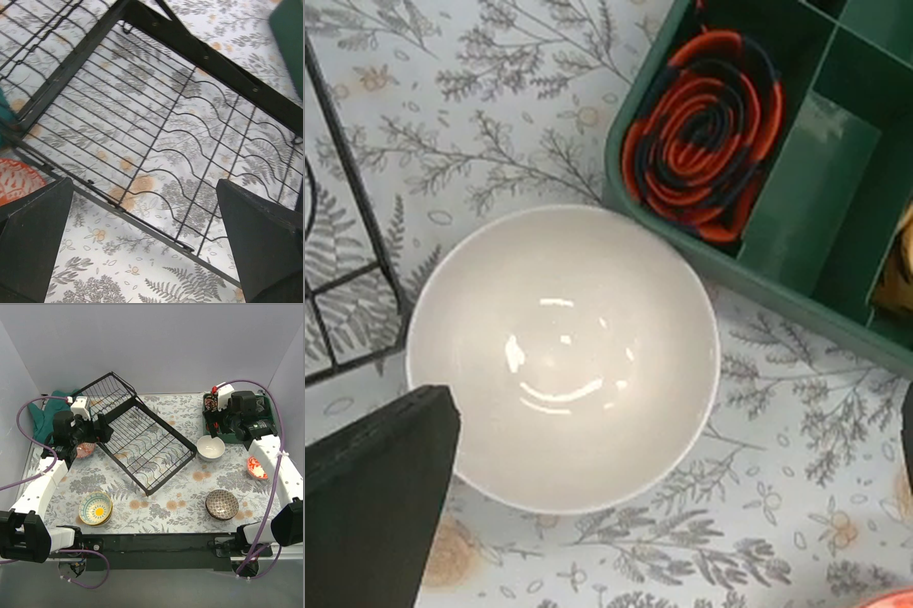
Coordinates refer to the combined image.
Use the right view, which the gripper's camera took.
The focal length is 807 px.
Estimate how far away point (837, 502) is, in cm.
39.4
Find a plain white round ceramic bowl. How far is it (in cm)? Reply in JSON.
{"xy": [564, 357], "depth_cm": 36.5}
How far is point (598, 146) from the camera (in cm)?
37.4
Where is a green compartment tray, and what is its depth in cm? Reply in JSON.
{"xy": [819, 189], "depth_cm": 39.6}
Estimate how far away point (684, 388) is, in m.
0.336
